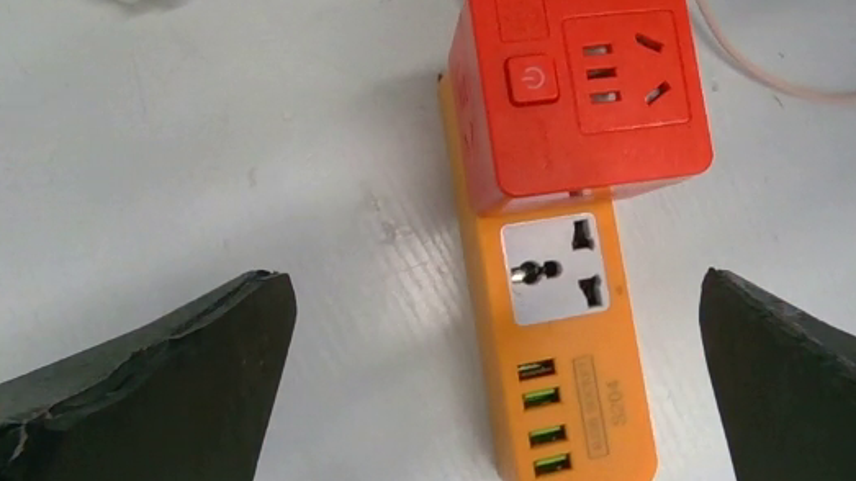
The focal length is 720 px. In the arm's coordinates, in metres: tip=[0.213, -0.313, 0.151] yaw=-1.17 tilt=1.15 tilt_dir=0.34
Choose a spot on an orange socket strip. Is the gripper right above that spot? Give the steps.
Orange socket strip: pixel (563, 372)
Where the gripper would land: (417, 323)
Error right in the image ≈ 0.045 m
Error up in the image ≈ -0.020 m
Image right, in the arm's axes = (cos(yaw), sin(yaw)) = (cos(-1.17), sin(-1.17)) = (0.390, -0.921)
Image up, in the arm's axes = (-sin(yaw), cos(yaw)) = (0.921, 0.390)
Move = error right × image right + error up × image up = 0.045 × (0.390, -0.921) + (-0.020) × (0.921, 0.390) = (-0.001, -0.049) m
New position = tip + move = (0.213, -0.313) + (-0.001, -0.049) = (0.212, -0.362) m
Distance to move = √((-0.001)² + (-0.049)²) = 0.049 m
Lined up (within 0.02 m)? 0.049 ≥ 0.02, so no
